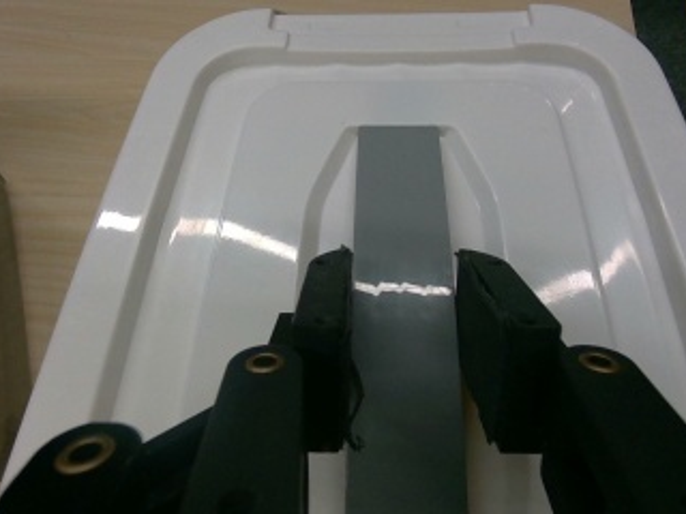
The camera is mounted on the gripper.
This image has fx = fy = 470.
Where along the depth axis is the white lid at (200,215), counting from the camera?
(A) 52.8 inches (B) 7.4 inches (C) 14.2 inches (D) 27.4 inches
B
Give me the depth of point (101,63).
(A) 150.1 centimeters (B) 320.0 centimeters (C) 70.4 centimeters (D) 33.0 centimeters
D
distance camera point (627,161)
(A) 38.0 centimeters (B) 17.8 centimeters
B
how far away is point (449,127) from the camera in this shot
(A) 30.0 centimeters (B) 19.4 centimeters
B
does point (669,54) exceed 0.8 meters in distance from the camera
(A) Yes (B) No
A
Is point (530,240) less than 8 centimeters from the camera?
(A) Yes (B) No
B
